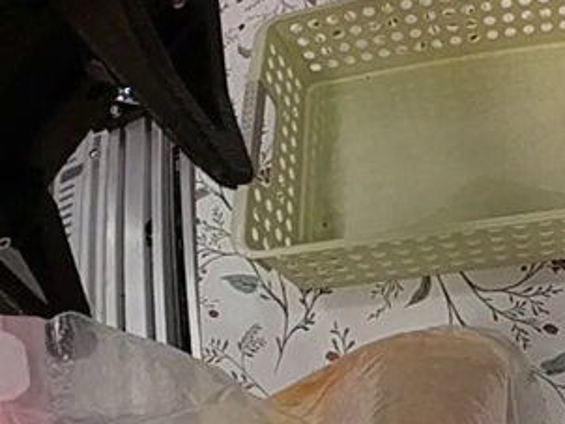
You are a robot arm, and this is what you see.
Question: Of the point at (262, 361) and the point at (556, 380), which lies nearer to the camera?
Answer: Of the point at (556, 380) and the point at (262, 361), the one nearer the lens is the point at (556, 380).

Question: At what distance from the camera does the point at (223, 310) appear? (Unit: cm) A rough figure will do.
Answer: The picture puts the point at (223, 310) at a depth of 48 centimetres.

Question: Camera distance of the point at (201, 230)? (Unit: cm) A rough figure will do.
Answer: Looking through the camera, the point at (201, 230) is about 52 centimetres away.

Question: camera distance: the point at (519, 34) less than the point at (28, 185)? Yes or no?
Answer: No.

